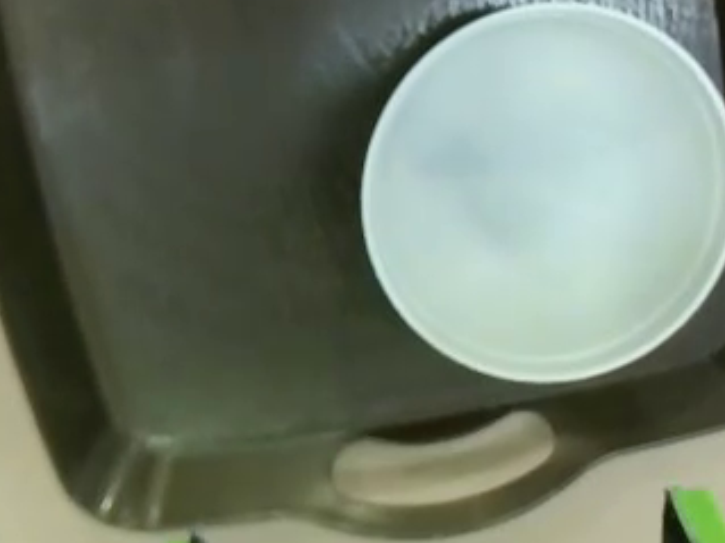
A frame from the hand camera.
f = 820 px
- dist the bowl near <553, 187> to the tray near <178, 155>: 126 mm
- the tray near <178, 155> depth (from camera): 274 mm
- d(the surface at <528, 64>, the surface at <319, 421>): 152 mm
- camera range to the surface at <548, 10>: 237 mm
- the surface at <319, 421> depth: 309 mm
